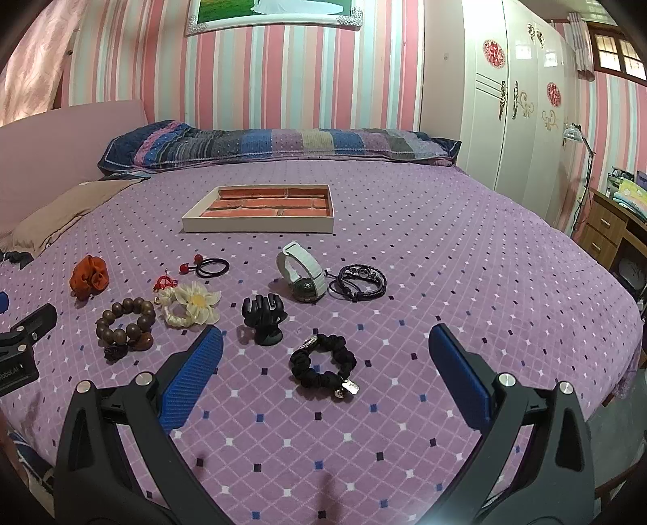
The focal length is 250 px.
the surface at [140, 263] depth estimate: 14.9 inches
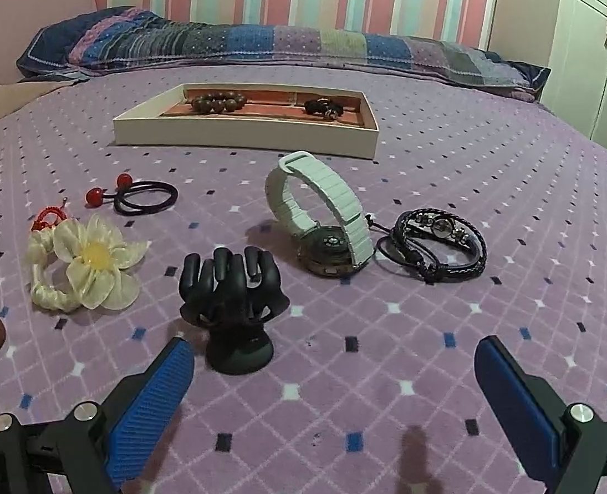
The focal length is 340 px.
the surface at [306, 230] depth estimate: 9.1 inches
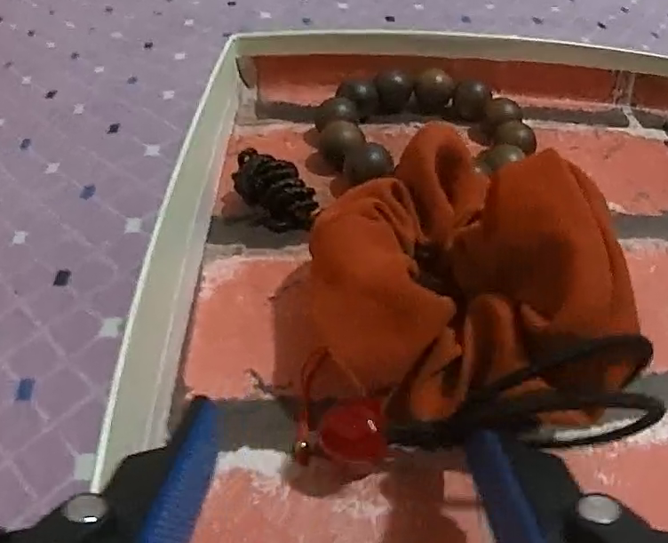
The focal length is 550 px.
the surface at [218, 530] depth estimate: 5.1 inches
